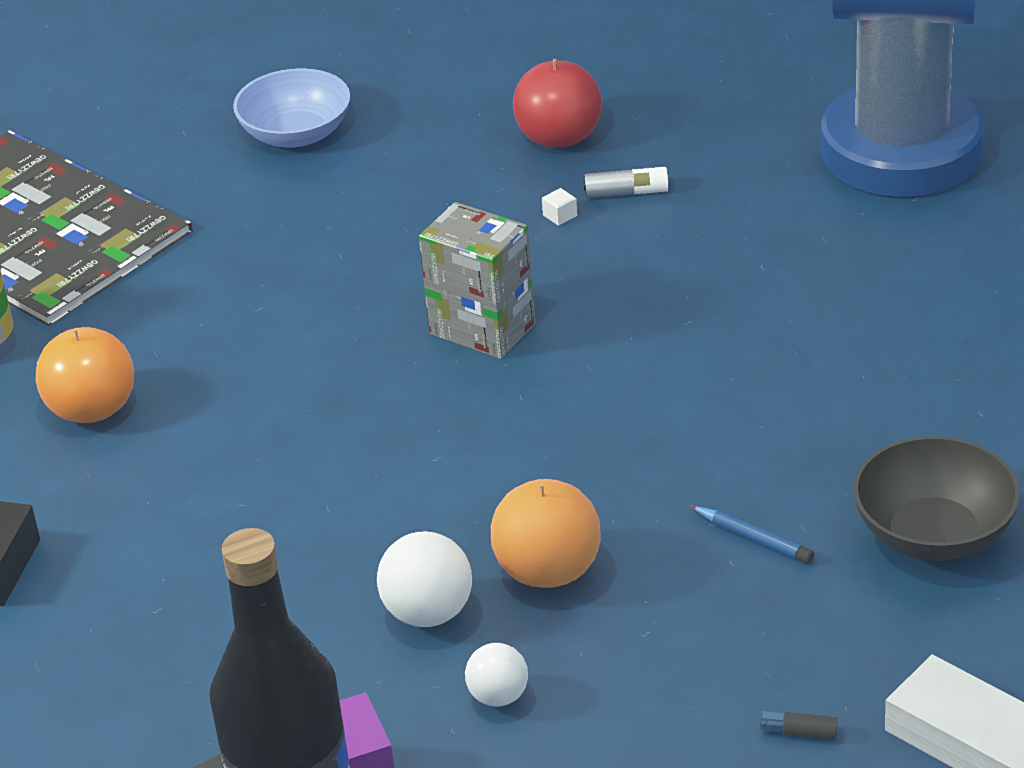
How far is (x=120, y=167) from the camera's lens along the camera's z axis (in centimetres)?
235.8

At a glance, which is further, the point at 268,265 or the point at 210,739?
the point at 268,265

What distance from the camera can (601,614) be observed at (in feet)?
6.178

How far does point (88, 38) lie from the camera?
2.531m

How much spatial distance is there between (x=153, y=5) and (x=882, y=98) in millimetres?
753

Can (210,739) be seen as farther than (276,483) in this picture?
No

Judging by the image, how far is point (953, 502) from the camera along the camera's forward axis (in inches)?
76.46

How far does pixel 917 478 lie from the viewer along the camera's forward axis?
1.951 metres

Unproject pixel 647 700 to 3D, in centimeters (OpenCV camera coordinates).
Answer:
(9.2, 21.5, 181.6)

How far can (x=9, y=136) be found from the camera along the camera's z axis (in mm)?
2391

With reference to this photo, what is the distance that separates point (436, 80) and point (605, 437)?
1.743 ft

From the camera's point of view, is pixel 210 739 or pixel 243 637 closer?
pixel 243 637

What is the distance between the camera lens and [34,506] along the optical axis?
2014 mm

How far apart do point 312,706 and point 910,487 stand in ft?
1.877

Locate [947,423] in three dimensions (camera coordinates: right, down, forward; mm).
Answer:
(329, 30, 2017)

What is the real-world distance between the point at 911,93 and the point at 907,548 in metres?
0.494

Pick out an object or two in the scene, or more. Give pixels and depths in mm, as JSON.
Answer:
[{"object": "battery", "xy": [626, 182], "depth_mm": 2260}]

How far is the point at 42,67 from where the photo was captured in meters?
2.496
